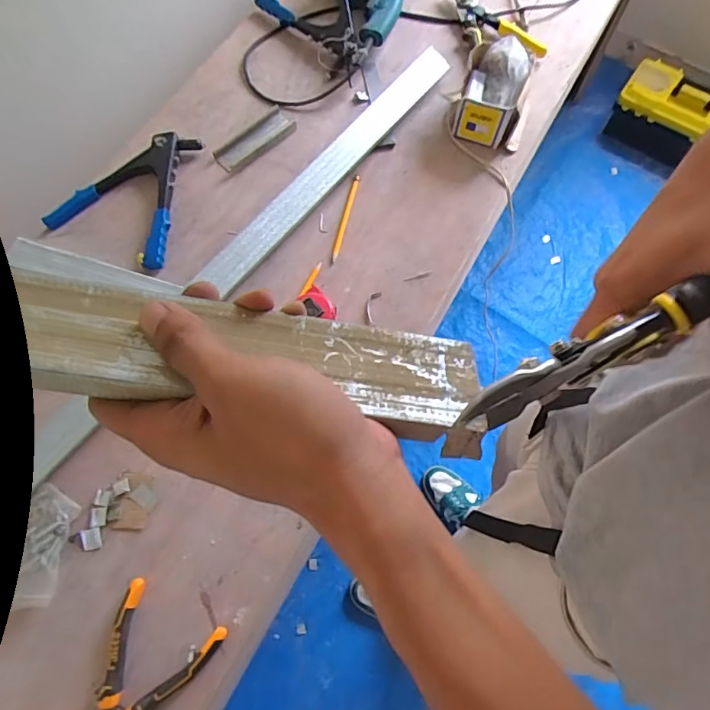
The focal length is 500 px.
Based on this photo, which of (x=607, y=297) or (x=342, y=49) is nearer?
(x=607, y=297)

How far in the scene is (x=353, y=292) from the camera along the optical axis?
76.6 centimetres

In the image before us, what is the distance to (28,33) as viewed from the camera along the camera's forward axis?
1176 millimetres

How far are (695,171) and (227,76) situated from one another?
0.90 m

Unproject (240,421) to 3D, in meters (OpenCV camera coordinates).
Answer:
(-0.041, 0.024, 0.179)

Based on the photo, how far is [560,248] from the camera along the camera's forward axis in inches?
64.57

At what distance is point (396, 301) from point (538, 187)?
1251 millimetres

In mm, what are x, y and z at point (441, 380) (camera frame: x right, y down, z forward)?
(40, 12, 234)

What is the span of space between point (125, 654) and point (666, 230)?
678 millimetres

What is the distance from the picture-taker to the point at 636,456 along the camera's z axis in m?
0.34

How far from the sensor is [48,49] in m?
1.24

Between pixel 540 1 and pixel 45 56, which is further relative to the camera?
pixel 45 56

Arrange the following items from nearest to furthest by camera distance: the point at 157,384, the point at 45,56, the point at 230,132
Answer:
the point at 157,384
the point at 230,132
the point at 45,56

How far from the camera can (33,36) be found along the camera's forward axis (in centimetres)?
118.7

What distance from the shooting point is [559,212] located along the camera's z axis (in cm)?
171.7

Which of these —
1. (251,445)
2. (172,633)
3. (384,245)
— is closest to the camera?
(251,445)

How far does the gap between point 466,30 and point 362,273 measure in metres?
0.55

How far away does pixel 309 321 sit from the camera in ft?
0.77

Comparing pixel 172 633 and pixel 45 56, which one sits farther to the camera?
pixel 45 56

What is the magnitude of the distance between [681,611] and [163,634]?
547mm

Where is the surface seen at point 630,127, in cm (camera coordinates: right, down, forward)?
(94.5, -78.0, 171.7)

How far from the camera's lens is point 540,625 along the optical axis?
504 mm
